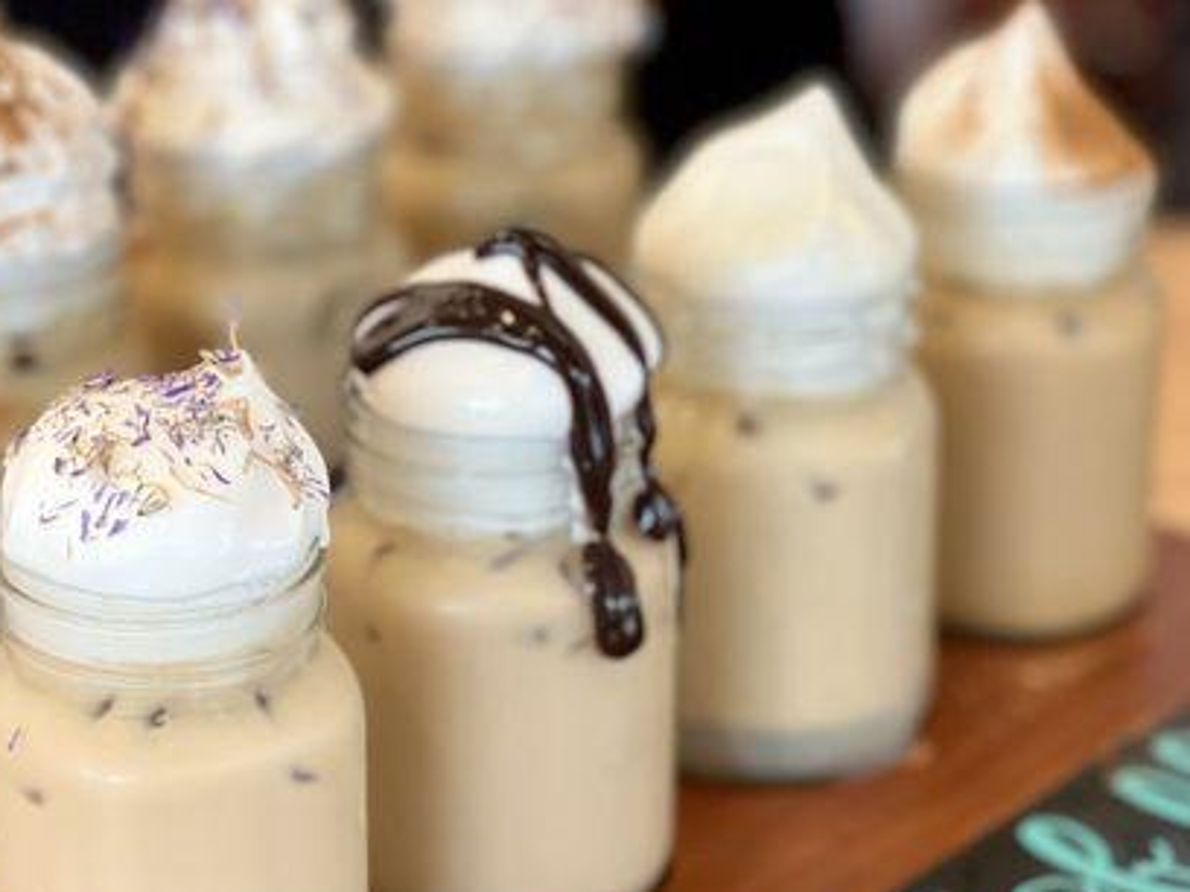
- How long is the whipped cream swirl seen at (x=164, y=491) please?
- Approx. 5.0cm.
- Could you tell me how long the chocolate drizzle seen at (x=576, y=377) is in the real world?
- Approx. 7.1cm.
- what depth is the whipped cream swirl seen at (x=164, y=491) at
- Approx. 72.2cm.
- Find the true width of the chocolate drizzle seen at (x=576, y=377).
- Approx. 4.6cm.
